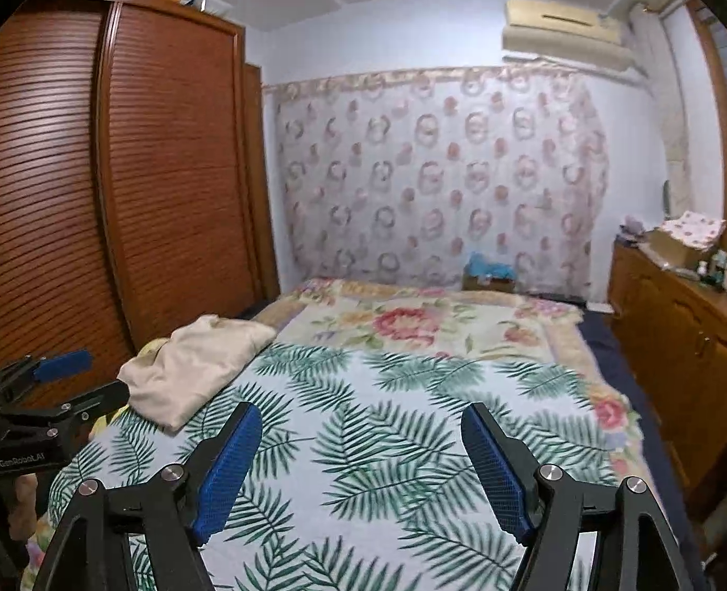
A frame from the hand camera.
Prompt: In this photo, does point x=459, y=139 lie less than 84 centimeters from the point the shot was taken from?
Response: No

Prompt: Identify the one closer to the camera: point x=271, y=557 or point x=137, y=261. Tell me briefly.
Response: Point x=271, y=557, I think.

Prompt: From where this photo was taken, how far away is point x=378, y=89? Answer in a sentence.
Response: Point x=378, y=89 sits about 180.6 centimeters away.

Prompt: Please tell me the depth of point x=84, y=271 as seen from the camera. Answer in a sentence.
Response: It's roughly 65.2 centimeters from the lens.

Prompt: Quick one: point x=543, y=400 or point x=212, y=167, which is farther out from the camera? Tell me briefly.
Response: Probably point x=212, y=167.

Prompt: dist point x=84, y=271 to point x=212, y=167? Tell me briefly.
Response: roughly 64.0 centimeters

